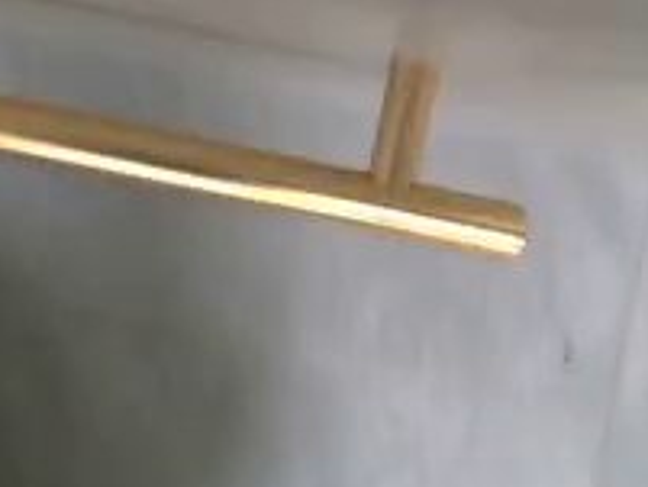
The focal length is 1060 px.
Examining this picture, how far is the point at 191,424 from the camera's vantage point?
64.3 cm

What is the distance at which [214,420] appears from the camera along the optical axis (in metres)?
0.640

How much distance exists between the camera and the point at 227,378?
0.641 metres

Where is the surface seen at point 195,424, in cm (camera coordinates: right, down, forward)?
(-7.8, 10.6, 64.3)

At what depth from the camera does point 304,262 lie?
64.2 centimetres

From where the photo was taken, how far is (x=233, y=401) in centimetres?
64.2

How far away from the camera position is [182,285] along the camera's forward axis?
633mm

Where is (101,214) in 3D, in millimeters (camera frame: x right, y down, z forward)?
(-133, -18, 623)

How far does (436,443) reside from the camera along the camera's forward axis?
659 mm

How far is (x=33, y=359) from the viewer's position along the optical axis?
0.641 metres

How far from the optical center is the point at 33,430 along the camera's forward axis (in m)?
0.639
